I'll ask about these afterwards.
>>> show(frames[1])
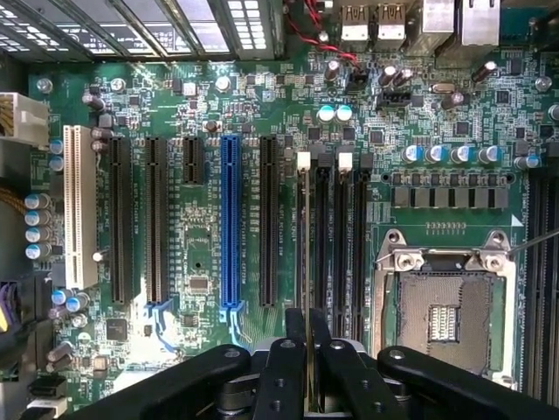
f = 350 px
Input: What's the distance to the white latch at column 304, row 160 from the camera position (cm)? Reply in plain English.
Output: The white latch at column 304, row 160 sits about 16.9 cm away.
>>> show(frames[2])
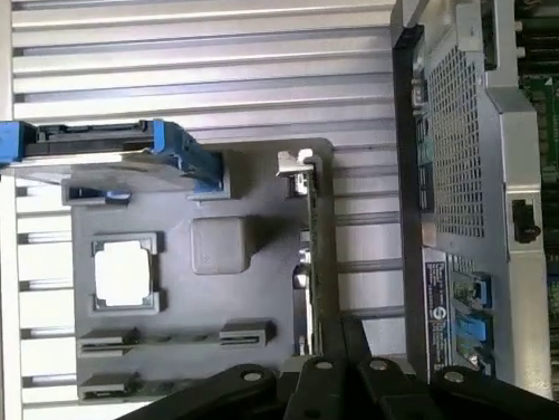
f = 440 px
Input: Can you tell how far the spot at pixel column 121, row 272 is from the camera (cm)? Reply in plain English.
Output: Close to 35.6 cm.
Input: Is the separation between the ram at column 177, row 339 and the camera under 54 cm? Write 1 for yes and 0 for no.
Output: 1
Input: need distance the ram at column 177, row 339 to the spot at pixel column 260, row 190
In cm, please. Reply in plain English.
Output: approx 13.7 cm
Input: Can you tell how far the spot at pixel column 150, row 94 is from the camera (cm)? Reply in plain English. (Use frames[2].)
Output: Depth: 38.1 cm.
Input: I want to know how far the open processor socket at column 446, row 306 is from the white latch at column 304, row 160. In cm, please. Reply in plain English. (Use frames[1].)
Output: They're about 11.0 cm apart.
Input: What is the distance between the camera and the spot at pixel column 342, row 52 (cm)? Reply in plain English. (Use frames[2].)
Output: Around 36.9 cm.
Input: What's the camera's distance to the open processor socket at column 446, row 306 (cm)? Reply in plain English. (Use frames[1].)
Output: Somewhere near 18.5 cm.
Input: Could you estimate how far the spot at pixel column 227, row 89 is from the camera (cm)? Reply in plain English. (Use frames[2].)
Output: Looks like 37.7 cm.
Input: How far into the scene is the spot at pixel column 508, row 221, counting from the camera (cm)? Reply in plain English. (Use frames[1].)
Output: The depth is 18.4 cm.
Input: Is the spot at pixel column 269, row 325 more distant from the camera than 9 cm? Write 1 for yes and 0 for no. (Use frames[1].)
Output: 1
